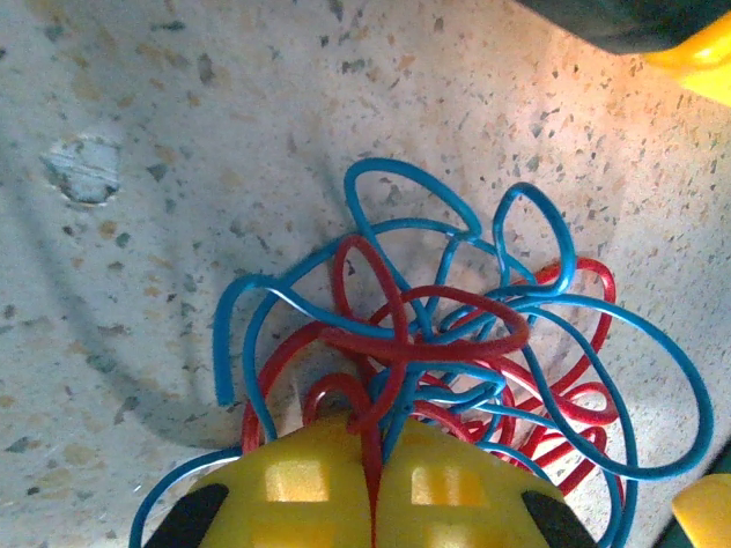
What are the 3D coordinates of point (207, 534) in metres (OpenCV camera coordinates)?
(-0.019, 0.032, 0.054)

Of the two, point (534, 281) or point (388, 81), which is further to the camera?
point (534, 281)

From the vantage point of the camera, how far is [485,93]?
0.084 m

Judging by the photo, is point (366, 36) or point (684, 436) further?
point (684, 436)

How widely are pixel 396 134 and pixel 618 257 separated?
87 mm

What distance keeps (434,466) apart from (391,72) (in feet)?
0.208

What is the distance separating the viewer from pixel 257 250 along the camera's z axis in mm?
72

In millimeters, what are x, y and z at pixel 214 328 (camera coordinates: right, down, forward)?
(-24, 9, 72)

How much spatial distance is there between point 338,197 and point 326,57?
0.071ft

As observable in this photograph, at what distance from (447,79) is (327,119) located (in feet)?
0.079

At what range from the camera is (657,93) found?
0.364ft

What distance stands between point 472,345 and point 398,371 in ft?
0.045

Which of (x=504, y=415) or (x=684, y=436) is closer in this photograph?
(x=504, y=415)

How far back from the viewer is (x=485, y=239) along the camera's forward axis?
0.098 metres

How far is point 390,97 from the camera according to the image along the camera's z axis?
74 millimetres

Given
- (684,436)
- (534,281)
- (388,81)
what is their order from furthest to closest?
(684,436) > (534,281) > (388,81)

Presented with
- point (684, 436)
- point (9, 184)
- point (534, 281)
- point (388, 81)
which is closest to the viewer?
point (9, 184)

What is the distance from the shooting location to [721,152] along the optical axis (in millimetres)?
138

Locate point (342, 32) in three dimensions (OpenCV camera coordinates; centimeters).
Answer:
(-0.3, -3.6, 6.7)

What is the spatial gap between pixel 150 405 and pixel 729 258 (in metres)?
0.201

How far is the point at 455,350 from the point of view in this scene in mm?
65

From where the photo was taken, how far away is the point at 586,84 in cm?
9.7

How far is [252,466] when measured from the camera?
0.225ft
